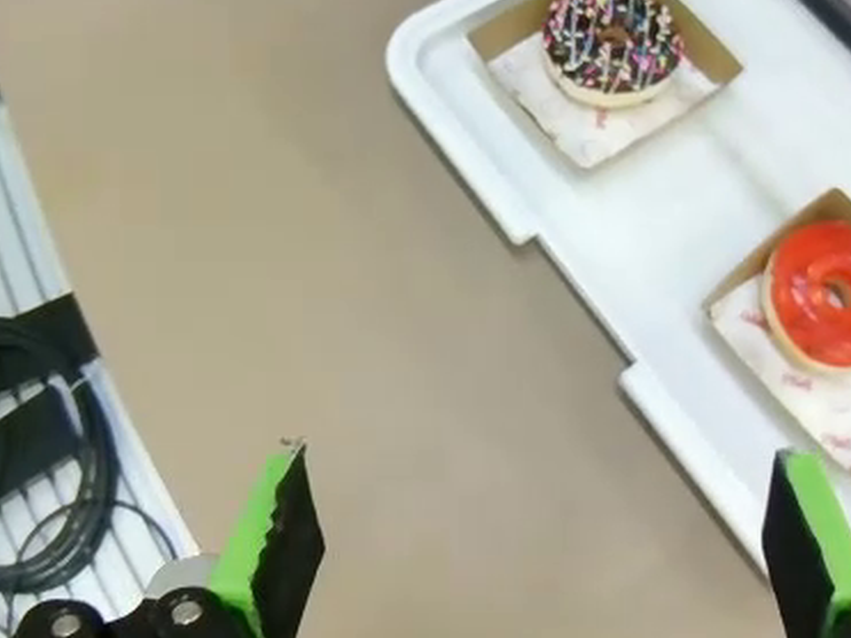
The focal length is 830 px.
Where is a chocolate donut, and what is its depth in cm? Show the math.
Location: (611, 42)
Opposite edges: (544, 45), (682, 45)
Size in pixels = 682 − 544 = 138 px
True size ≈ 9.3 cm
Distance from the camera = focal length × true size ÷ size in pixels = 830 × 9.3 ÷ 138 = 55.9 cm
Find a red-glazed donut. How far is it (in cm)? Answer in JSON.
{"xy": [831, 283], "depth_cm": 48.7}
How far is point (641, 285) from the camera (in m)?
0.501
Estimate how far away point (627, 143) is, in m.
0.524
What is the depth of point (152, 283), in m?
0.495
